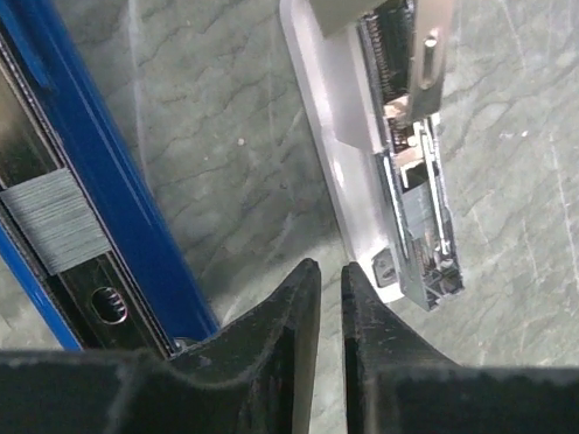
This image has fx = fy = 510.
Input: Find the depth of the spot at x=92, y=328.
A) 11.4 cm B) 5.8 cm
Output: A)
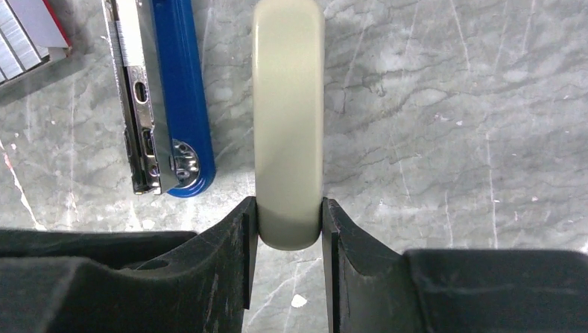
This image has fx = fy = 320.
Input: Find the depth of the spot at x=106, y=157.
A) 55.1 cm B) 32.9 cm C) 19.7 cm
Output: C)
